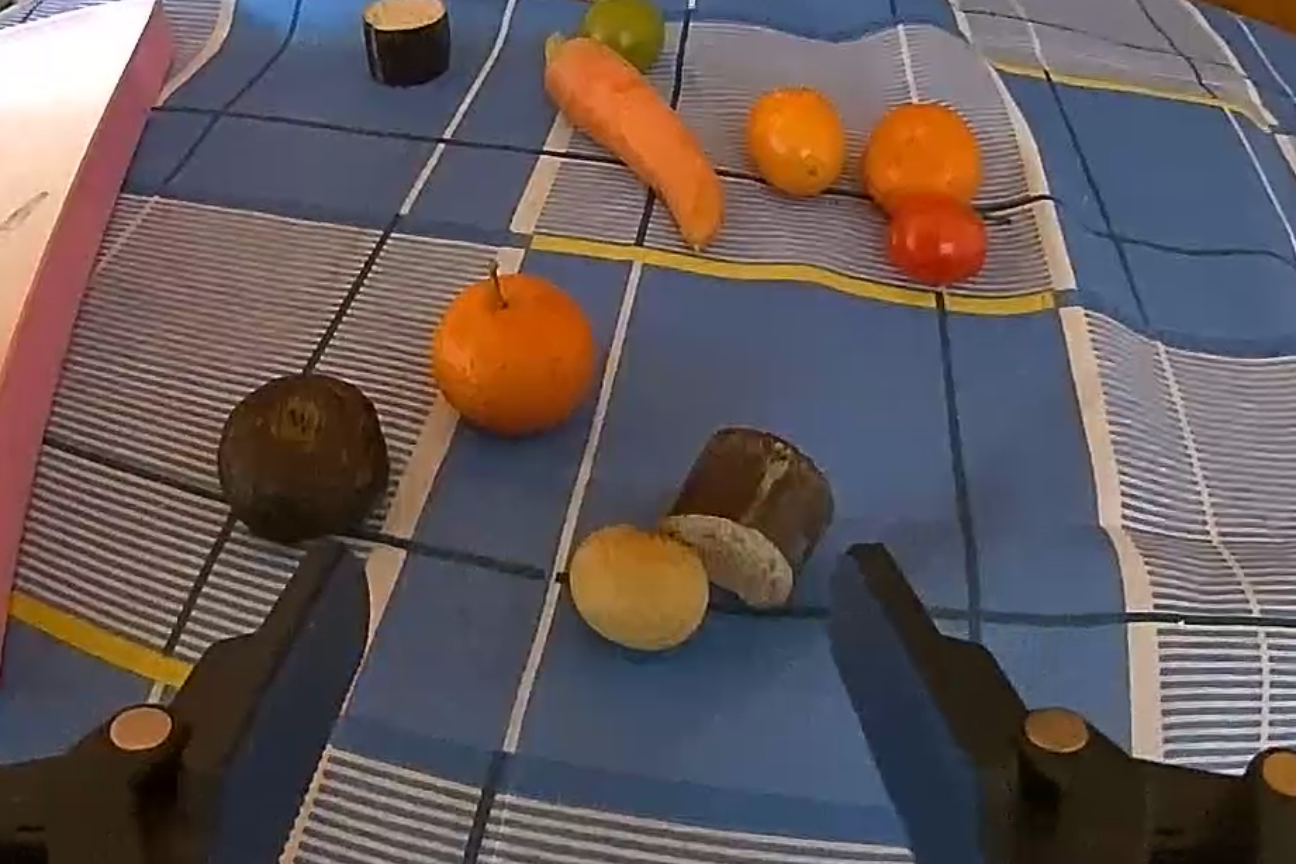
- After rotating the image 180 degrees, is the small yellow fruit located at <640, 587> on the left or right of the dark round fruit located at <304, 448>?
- left
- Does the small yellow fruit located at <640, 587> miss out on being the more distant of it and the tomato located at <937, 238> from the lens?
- yes
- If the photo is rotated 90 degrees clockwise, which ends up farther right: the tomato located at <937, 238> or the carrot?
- the carrot
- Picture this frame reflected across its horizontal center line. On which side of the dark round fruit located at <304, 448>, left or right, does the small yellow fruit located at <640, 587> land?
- right
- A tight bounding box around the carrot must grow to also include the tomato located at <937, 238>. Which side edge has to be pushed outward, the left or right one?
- right
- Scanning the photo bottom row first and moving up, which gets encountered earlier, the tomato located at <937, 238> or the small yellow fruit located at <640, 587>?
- the small yellow fruit
